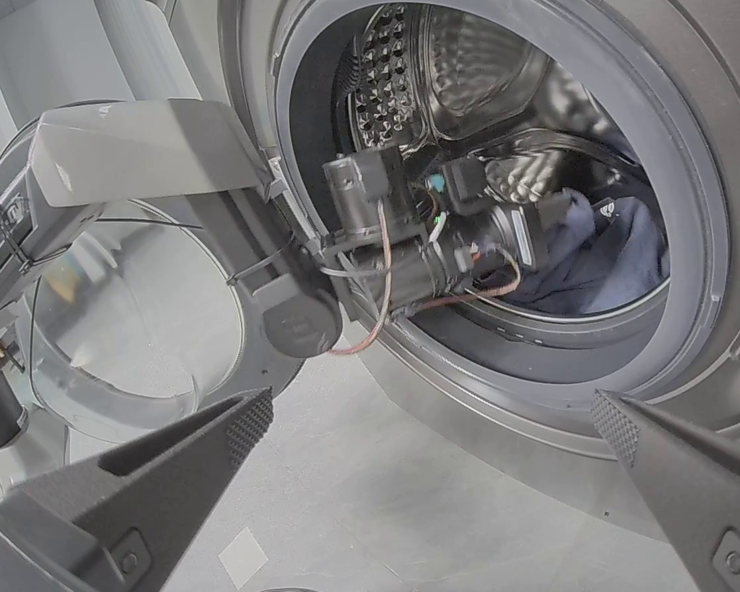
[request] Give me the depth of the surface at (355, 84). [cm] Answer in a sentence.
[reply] The surface at (355, 84) is at a depth of 24.5 centimeters.
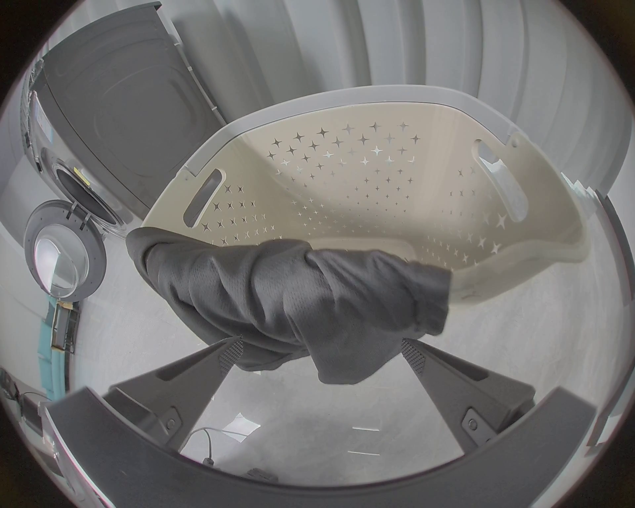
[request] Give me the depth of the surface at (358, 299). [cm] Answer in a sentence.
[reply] The surface at (358, 299) is at a depth of 8.0 centimeters.
